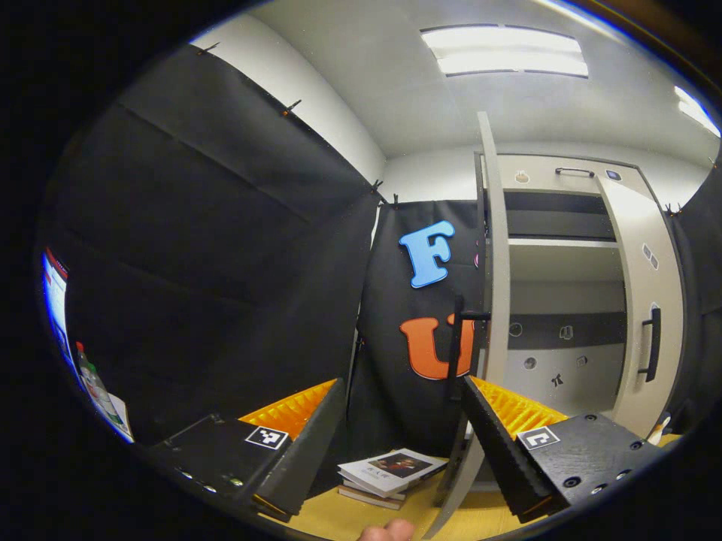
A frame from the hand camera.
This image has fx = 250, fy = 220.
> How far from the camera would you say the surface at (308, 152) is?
0.789 m
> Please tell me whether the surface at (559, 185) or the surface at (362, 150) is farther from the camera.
the surface at (362, 150)
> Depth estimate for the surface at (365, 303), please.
0.993 m
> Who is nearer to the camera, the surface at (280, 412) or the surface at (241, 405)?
the surface at (280, 412)
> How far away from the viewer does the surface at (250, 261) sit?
0.630 m
